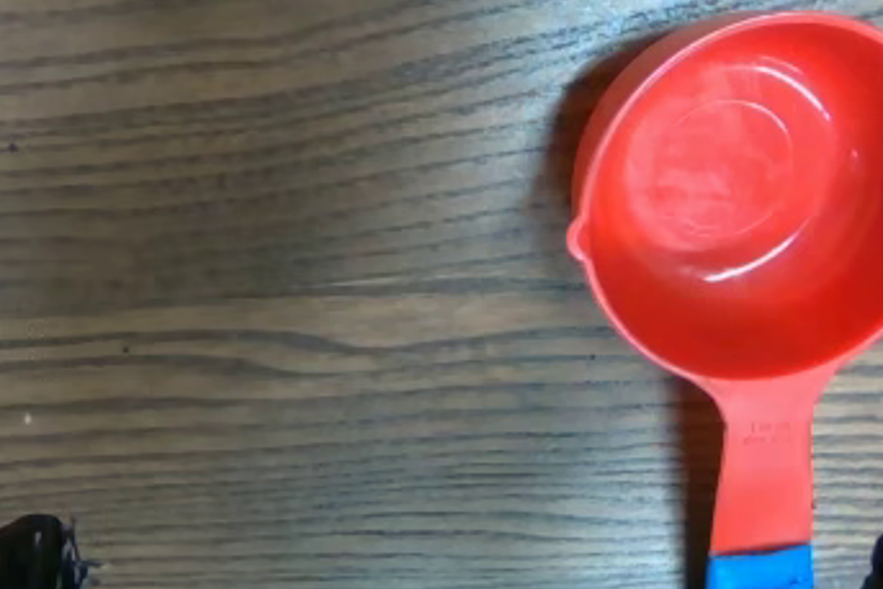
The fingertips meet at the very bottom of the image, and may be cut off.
Query: Is the scoop to the gripper's left or to its right? Answer in a sentence.
Result: To grasp the scoop, the jaws have to slide right.
Query: What forward distance along the tool axis separates the fingertips from the scoop? Answer in a sentence.
Result: The axial distance from the jaws to the scoop is 82mm.
Query: in my own camera frame should I move up or down so I'm pointing straight at the scoop
Answer in a sentence.
Result: In this camera frame, the fingers aim at the scoop once they move up.
